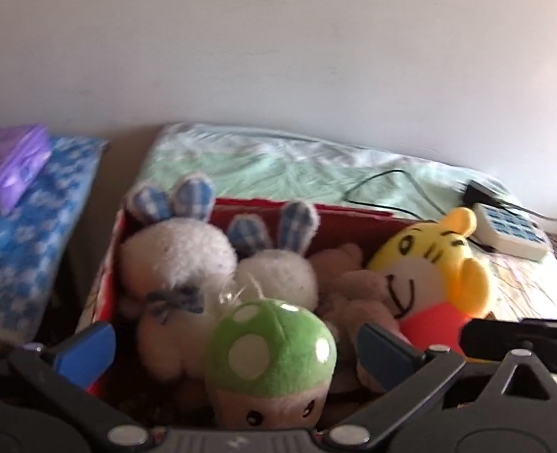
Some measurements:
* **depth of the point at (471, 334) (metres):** 0.144
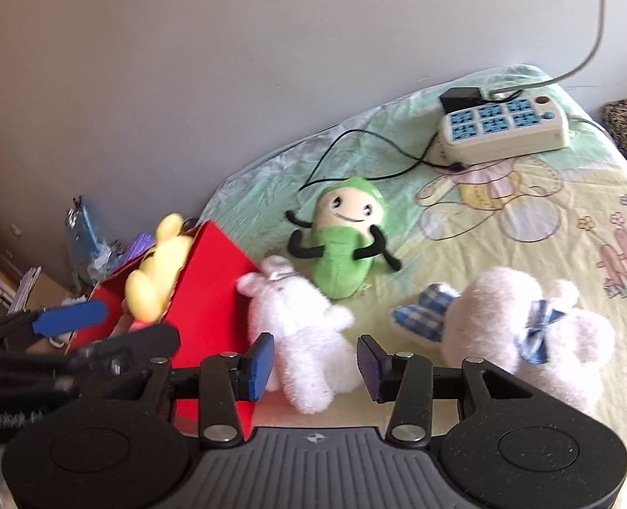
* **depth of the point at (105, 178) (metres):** 0.850
